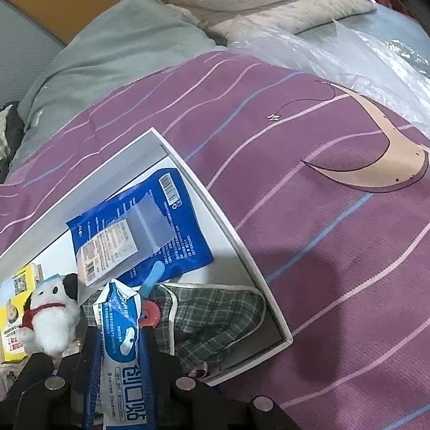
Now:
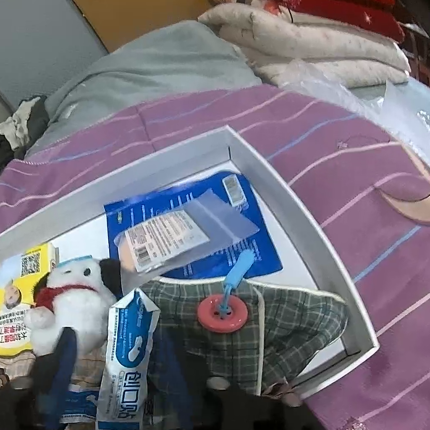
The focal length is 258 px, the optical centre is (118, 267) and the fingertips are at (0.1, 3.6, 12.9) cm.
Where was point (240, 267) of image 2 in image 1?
[153, 275]
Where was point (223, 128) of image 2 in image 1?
[149, 131]
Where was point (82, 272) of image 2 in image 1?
[51, 291]
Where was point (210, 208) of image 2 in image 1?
[144, 215]
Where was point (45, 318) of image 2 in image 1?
[26, 336]
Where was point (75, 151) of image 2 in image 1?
[42, 169]
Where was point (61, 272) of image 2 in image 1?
[38, 294]
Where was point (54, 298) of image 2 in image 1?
[32, 318]
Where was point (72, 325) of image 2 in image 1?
[46, 336]
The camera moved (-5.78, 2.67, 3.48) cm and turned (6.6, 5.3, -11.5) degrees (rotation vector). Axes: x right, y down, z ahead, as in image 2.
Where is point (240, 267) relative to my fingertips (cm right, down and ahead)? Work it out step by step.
Match in image 1: (153, 275)
Lens distortion: too large to triangulate
Estimated depth ~ 11.6 cm
Right of the camera ~ 5.9 cm
Down from the camera ~ 0.0 cm
Offset = (right, down, depth) - fingertips = (5.9, 0.0, 11.6) - (0.1, 3.6, 12.9) = (5.8, -3.6, -1.3) cm
Would closing now pinch that exact spot? no
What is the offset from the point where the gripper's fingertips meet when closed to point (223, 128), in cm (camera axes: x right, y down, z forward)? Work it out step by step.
Match in image 1: (149, 131)
Lens distortion: too large to triangulate
Estimated depth ~ 17.6 cm
Right of the camera ~ 8.5 cm
Down from the camera ~ -11.3 cm
Offset = (right, down, depth) - fingertips = (8.5, -11.3, 17.6) - (0.1, 3.6, 12.9) = (8.4, -14.9, 4.7) cm
Would closing now pinch that exact spot? no
